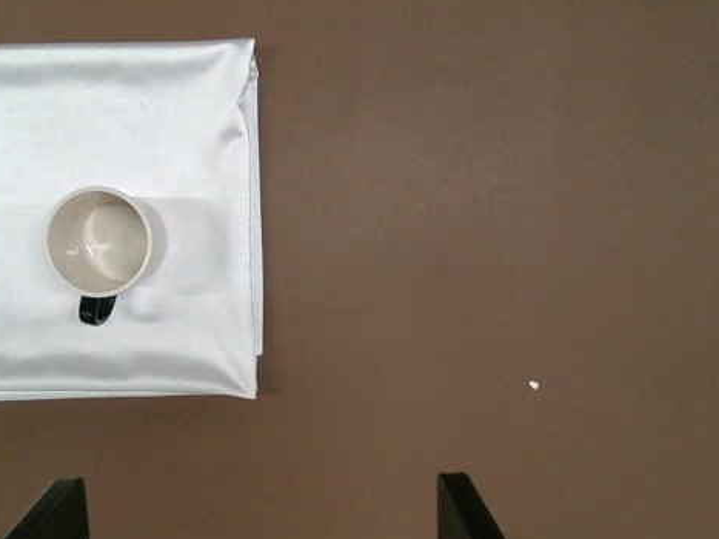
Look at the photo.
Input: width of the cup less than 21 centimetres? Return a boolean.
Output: True
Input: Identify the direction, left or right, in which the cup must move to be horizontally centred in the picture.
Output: right
